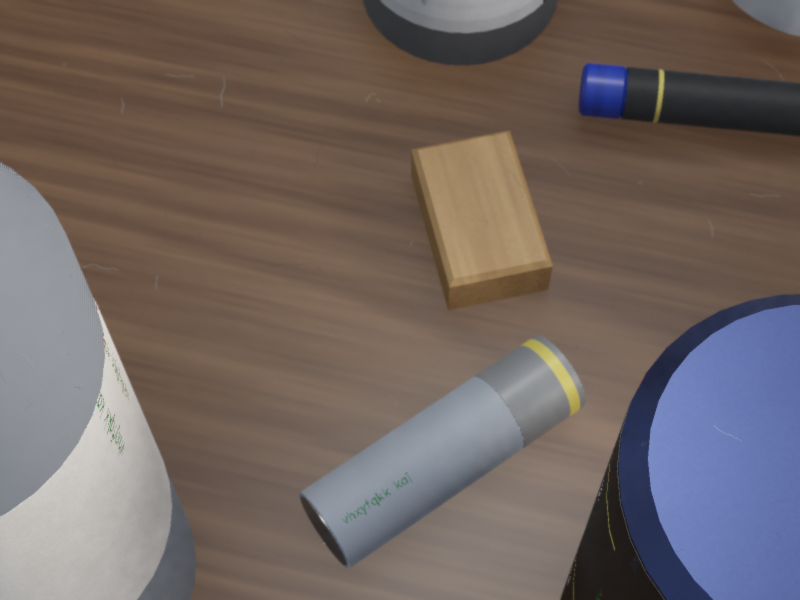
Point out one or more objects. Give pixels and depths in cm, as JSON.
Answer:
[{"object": "block", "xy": [480, 220], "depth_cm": 36.2}]

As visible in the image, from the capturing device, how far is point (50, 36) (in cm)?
40.8

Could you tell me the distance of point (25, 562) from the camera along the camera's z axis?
24.1 cm

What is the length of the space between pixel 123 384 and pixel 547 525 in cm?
12.9

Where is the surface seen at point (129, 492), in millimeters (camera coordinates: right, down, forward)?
(-50, 35, 261)

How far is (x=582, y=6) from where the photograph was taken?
413 mm

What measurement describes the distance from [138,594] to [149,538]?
0.016 m

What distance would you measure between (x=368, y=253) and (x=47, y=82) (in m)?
0.107

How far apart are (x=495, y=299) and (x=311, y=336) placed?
0.048 metres

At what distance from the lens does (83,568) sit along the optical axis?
25.9 cm

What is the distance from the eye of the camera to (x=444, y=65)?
1.323 feet

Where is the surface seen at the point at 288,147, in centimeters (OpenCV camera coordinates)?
(-3.1, -4.2, 39.1)

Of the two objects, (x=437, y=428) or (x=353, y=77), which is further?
(x=353, y=77)

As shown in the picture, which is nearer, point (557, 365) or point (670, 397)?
point (670, 397)

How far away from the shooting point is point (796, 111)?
14.97 inches

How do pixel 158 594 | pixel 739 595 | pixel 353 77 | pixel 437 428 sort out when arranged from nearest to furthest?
pixel 739 595
pixel 158 594
pixel 437 428
pixel 353 77

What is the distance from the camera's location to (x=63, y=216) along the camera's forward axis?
38.1 cm

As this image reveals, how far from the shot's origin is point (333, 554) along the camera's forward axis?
0.336 m
